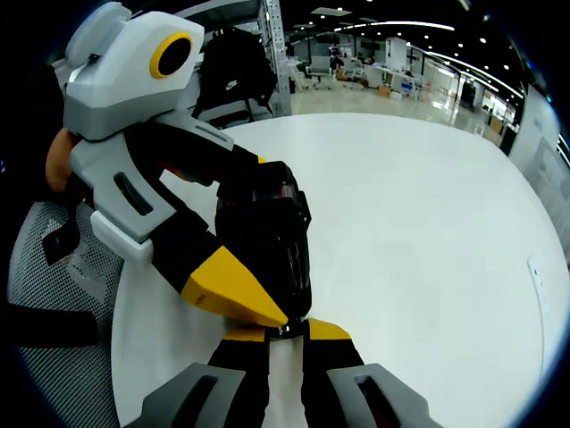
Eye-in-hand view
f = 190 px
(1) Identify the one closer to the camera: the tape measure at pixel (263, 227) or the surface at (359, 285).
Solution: the tape measure at pixel (263, 227)
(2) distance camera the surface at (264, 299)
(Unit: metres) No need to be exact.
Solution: 0.08 metres
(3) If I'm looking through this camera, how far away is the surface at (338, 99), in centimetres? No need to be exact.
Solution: 272 centimetres
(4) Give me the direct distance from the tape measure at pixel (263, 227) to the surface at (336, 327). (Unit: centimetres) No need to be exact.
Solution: 7 centimetres
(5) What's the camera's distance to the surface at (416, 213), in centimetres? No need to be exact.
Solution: 17 centimetres
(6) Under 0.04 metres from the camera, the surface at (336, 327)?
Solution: no
